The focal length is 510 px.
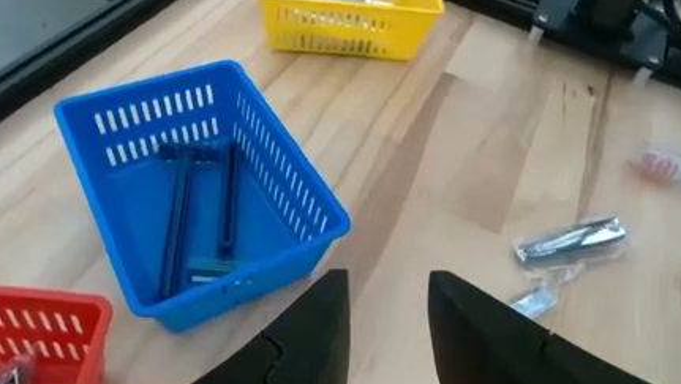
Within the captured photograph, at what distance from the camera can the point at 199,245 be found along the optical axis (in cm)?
30.5

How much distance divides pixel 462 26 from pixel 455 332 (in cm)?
47.2

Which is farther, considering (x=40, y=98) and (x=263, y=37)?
(x=263, y=37)

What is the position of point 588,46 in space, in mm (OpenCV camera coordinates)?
(235, -137, 483)

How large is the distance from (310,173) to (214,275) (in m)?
0.08

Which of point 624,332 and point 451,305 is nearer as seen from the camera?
point 451,305

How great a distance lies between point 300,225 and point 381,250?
5.6cm

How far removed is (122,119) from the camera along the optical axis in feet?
1.04

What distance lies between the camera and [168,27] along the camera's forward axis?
0.45m

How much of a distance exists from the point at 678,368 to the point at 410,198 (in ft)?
0.63

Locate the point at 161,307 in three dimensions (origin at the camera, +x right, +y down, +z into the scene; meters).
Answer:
(-0.078, 0.051, 0.223)

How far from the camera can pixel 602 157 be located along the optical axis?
0.41 m

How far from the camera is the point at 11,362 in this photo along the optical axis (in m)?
0.24

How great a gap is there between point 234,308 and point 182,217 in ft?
0.21

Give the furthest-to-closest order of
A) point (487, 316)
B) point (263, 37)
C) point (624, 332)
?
1. point (263, 37)
2. point (624, 332)
3. point (487, 316)

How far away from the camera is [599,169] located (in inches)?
15.75

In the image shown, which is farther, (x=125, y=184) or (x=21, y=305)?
(x=125, y=184)

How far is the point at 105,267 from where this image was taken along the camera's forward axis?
0.29m

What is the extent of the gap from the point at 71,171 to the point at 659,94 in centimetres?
50.3

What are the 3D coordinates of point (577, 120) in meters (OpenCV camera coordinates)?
(0.203, -0.061, 0.436)

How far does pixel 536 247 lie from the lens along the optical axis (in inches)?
13.15

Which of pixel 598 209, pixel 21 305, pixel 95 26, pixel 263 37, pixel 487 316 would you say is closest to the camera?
pixel 487 316

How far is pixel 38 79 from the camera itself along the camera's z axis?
375 millimetres
